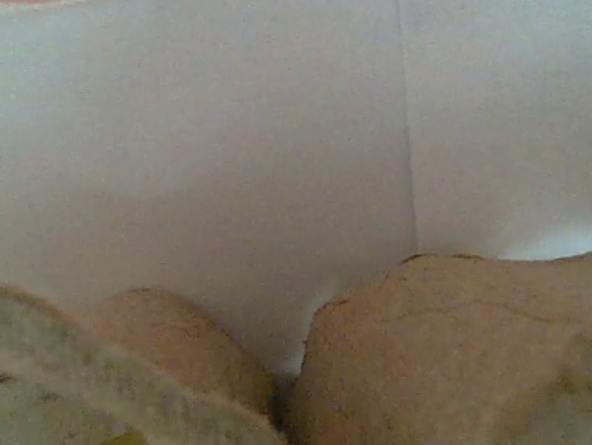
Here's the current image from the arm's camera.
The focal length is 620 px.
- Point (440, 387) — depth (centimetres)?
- Around 6.5 cm.
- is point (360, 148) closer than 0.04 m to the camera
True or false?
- False.
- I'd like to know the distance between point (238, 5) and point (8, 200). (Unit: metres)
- Around 0.039 m.
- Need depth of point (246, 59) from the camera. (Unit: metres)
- Around 0.075 m.
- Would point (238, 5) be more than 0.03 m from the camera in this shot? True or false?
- True.
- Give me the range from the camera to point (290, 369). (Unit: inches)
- Around 3.6 in.
